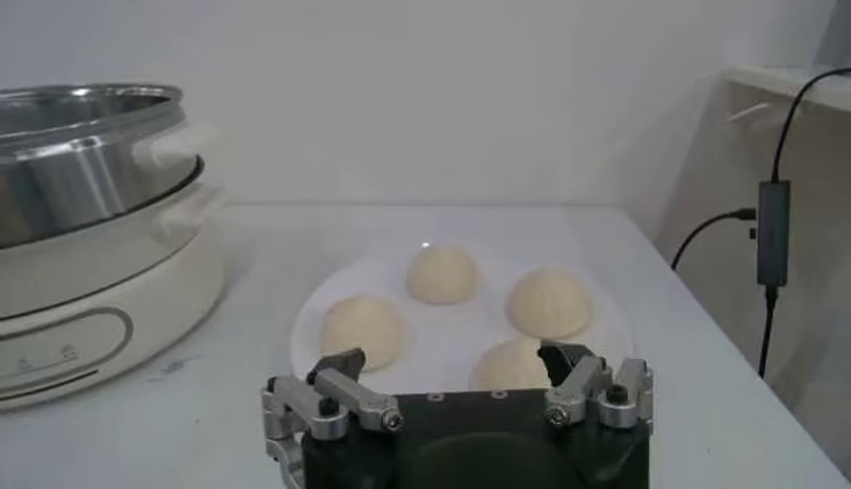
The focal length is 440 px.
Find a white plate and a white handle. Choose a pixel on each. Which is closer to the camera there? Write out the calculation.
White plate: pixel (454, 331), depth: about 44.6 cm
White handle: pixel (178, 223), depth: about 39.5 cm
Depths: 39.5 < 44.6
Answer: white handle
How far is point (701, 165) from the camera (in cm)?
64.9
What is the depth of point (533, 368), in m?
0.356
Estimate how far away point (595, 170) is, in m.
0.681
